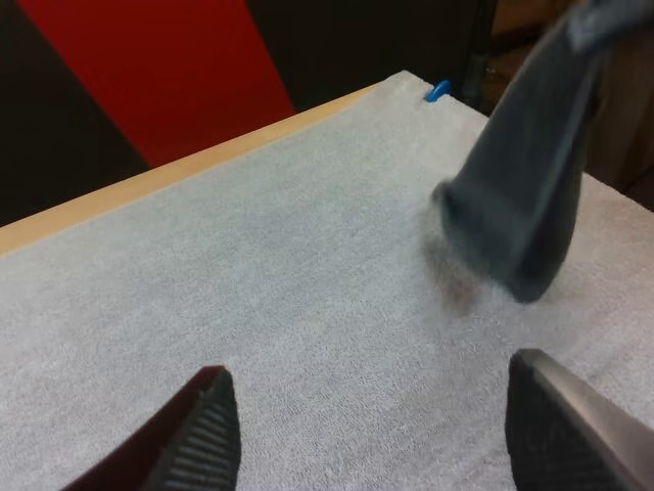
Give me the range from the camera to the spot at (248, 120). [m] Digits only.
1.050

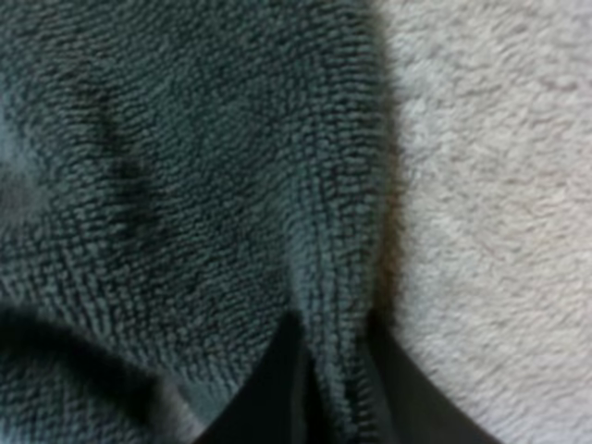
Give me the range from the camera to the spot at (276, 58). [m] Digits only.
0.103

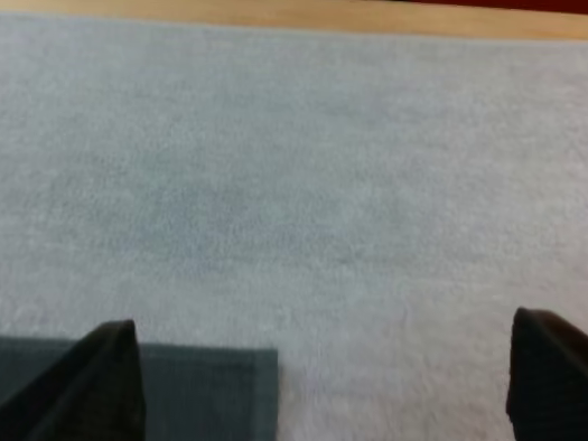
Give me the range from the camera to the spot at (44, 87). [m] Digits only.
0.479

